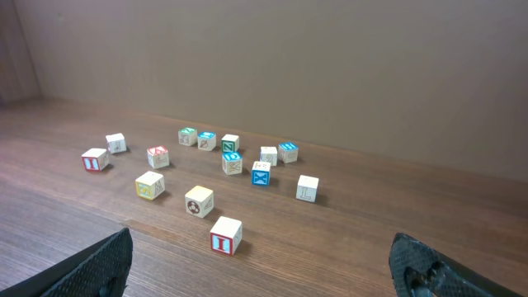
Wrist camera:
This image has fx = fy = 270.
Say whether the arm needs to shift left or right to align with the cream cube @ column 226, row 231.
The cream cube @ column 226, row 231 lies to the gripper's left.
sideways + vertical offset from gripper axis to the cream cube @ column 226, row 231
In the gripper's frame, pointing the fingers straight at the cream cube @ column 226, row 231 calls for a shift of 43 mm to the left and 152 mm down.
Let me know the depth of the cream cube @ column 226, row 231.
The cream cube @ column 226, row 231 is at a depth of 318 mm.
